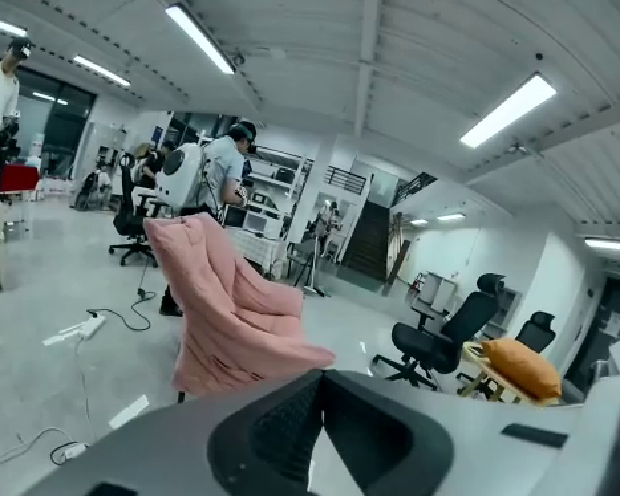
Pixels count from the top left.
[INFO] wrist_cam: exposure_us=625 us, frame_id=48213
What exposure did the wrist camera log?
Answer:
625 us
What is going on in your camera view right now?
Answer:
It shows a bright indoor workspace with a pink chair in the middle, office chairs to the right, and a few people standing or working in the background.
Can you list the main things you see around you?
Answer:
Chairs, an orange cushion, people, cables, shelves, stairs, ceiling lights
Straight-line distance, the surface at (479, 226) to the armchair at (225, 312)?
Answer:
16.4ft.
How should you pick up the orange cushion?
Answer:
Pinch its soft edge gently and lift slowly
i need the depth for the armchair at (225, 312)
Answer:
1.6ft.
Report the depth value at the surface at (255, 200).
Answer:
10.1ft.
